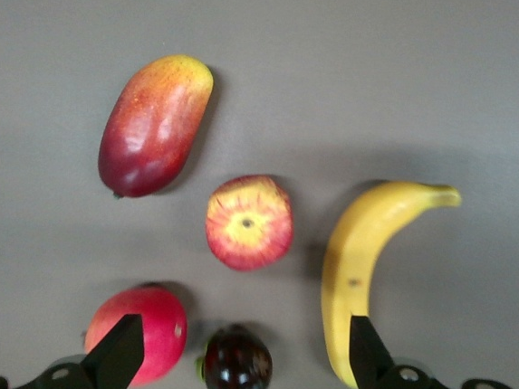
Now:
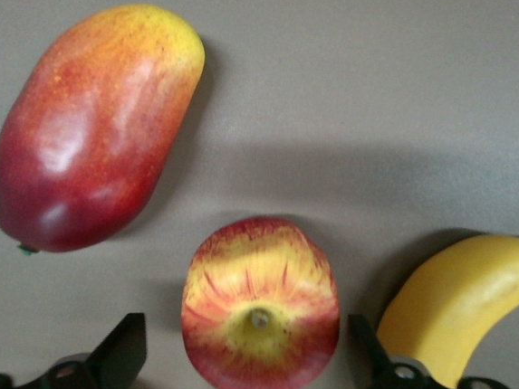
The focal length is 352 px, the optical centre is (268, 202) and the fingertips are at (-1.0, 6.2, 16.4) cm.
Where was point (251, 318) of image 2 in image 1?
[242, 222]
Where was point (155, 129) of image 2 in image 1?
[187, 124]
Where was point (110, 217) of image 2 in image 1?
[164, 174]
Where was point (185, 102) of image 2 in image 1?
[202, 108]
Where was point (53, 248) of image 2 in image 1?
[132, 194]
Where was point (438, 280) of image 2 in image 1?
[358, 209]
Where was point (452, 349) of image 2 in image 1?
[364, 247]
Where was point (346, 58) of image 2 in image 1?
[299, 74]
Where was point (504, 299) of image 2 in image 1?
[395, 217]
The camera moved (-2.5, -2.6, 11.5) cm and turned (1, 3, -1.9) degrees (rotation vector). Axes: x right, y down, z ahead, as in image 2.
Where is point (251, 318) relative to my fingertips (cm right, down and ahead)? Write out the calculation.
Match in image 1: (242, 222)
Lens distortion: small
Without the rotation = (242, 222) rotated by (-1, -3, 1.9) degrees = (223, 227)
Shift in y = 227 − 318 = -91 px
Pixels from centre = 227 − 202 = 25 px
Depth = (focal length × move down − pixels from centre × move ahead) ÷ shift = (352 × (-2.6) − 25 × 11.5) ÷ (-91) = (-915.2 − 287.5) ÷ (-91) = -1202.7 ÷ (-91) = 13.2 cm
Right of the camera = (x − centre x) × depth ÷ focal length = (251 − 268) × 13.2 ÷ 352 = -0.6 cm
Down from the camera = (y − centre y) × depth ÷ focal length = (318 − 202) × 13.2 ÷ 352 = 4.3 cm
From the fingertips = (right, down, depth) − fingertips = (-0.6, 4.3, 13.2) − (-1.0, 6.2, 16.4) = (0.4, -1.9, -3.2) cm
If I closed now, would that point be between the fingertips? no
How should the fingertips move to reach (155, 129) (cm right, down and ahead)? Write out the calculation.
Match in image 1: (187, 124)
Lens distortion: small, but the shift is too small to rely on once the turn is undone
Estimated depth ≈ 14.6 cm
Right of the camera = (x − centre x) × depth ÷ focal length = (155 − 268) × 14.6 ÷ 352 = -4.7 cm
Down from the camera = (y − centre y) × depth ÷ focal length = (129 − 202) × 14.6 ÷ 352 = -3.0 cm
From the fingertips = (right, down, depth) − fingertips = (-4.7, -3.0, 14.6) − (-1.0, 6.2, 16.4) = (-3.7, -9.2, -1.8) cm
If I closed now, would that point be between the fingertips? no
